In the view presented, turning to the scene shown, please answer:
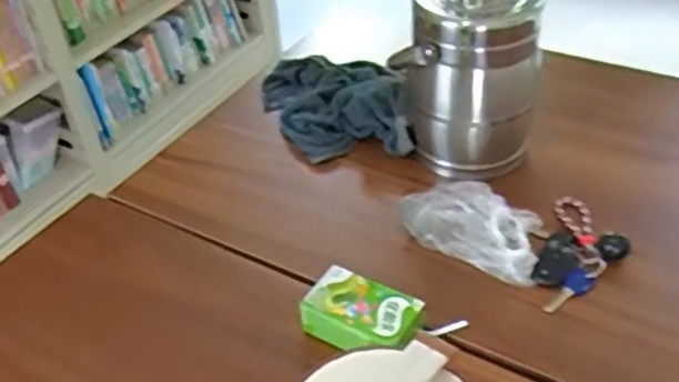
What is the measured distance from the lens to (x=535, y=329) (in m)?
0.707

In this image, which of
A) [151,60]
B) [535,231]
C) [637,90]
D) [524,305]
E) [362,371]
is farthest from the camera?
[151,60]

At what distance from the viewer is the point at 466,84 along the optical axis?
2.723 feet

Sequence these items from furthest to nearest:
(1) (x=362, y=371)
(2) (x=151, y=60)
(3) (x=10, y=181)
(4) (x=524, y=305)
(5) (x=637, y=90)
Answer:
(2) (x=151, y=60) → (3) (x=10, y=181) → (5) (x=637, y=90) → (4) (x=524, y=305) → (1) (x=362, y=371)

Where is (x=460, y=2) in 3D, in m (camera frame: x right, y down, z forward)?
(0.133, -0.207, 0.787)

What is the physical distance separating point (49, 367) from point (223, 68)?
1.806m

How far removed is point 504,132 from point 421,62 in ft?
0.440

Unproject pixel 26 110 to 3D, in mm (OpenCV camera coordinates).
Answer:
(-808, -207, 1848)

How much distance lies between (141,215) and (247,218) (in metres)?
0.132

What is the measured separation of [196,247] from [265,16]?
180.7cm

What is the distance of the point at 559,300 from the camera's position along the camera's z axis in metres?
0.736

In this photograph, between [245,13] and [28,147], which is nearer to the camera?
[28,147]

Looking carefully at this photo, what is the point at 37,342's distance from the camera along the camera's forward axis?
0.748 m

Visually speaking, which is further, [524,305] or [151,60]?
[151,60]

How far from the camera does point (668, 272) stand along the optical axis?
0.809 meters

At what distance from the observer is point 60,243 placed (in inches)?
33.47

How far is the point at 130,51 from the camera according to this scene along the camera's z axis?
6.801 feet

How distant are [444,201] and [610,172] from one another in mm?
292

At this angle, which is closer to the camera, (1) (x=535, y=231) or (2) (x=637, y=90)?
(1) (x=535, y=231)

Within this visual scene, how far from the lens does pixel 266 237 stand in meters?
0.893

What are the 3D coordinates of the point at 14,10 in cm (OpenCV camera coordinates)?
(-77.7, -43.2, 171.6)

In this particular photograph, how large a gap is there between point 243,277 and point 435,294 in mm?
222

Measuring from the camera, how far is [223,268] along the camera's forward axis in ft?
2.768
